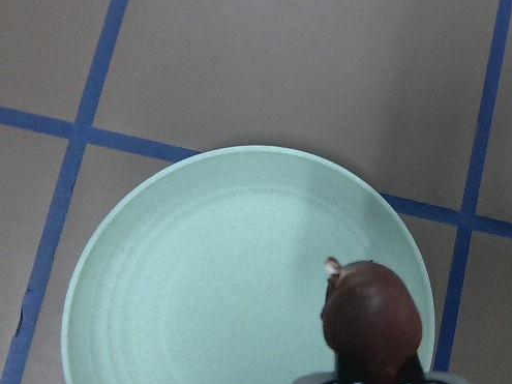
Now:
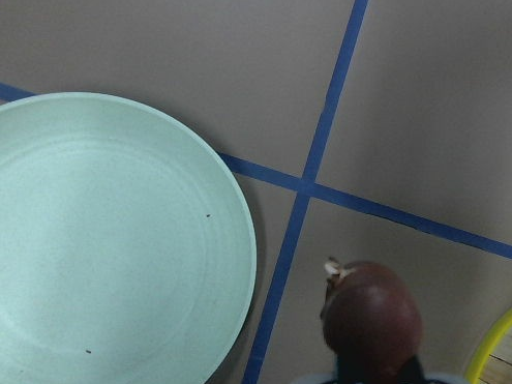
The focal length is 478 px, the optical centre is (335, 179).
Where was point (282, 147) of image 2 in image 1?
[438, 179]
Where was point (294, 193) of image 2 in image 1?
[455, 227]
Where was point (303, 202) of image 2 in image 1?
[465, 236]
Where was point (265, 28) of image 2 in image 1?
[407, 52]
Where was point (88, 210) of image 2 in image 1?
[252, 265]
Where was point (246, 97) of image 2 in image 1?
[395, 129]
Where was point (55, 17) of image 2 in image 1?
[198, 66]
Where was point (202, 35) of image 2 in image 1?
[344, 68]
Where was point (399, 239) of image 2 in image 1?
out of view
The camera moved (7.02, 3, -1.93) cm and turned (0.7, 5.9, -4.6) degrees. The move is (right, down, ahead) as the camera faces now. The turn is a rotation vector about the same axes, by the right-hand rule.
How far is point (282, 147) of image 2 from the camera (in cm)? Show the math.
Same point in image 1: (438, 179)
Lens distortion: small
With the camera's turn undone = (438, 179) rotated by (-0.7, -5.9, 4.6) degrees = (387, 191)
Parallax in x = 387 - 282 = 105 px
Pixels from centre = 387 - 335 = 52 px
Depth = (focal length × move right - pixels from centre × move ahead) / parallax = (478 × 7.02 - 52 × (-1.93)) / 105 = (3355.56 - (-100.36)) / 105 = 3455.92 / 105 = 32.9 cm
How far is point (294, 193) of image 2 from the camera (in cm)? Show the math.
Same point in image 1: (455, 227)
Lens distortion: small
With the camera's turn undone = (455, 227) rotated by (-0.7, -5.9, 4.6) degrees = (400, 239)
Parallax in x = 400 - 294 = 106 px
Pixels from centre = 400 - 335 = 65 px
Depth = (focal length × move right - pixels from centre × move ahead) / parallax = (478 × 7.02 - 65 × (-1.93)) / 106 = (3355.56 - (-125.45)) / 106 = 3481.01 / 106 = 32.8 cm
